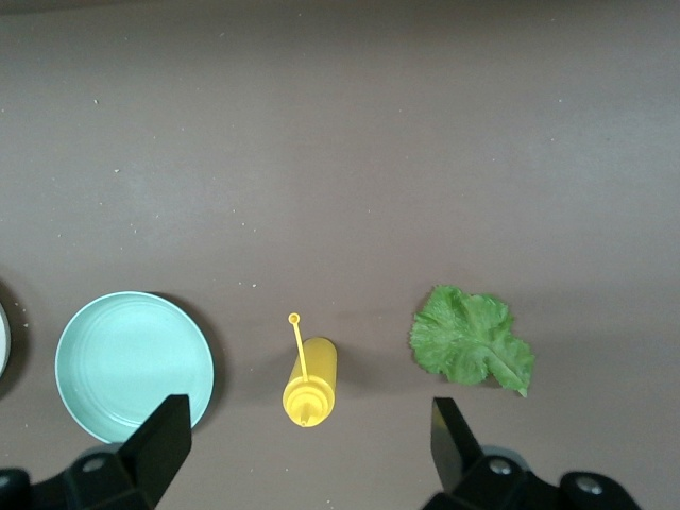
Prompt: Suppose the lettuce is slid to the right in the camera's view while the gripper stays still. Relative to the gripper, is the lettuce moving away from it or toward it?
(A) toward it (B) away from it
Response: (B)

Prompt: From the camera's view, which side of the lettuce faces away from the yellow squeeze bottle at (x=310, y=388), right or left, so a sideways reach there won't hit the yellow squeeze bottle at (x=310, y=388)?
(A) right (B) left
Response: (A)

Prompt: To push the mint-green plate at (x=131, y=351) off the farther of the photo's left and right edges, which side of it do I poke, left or right?
(A) right (B) left
Response: (B)

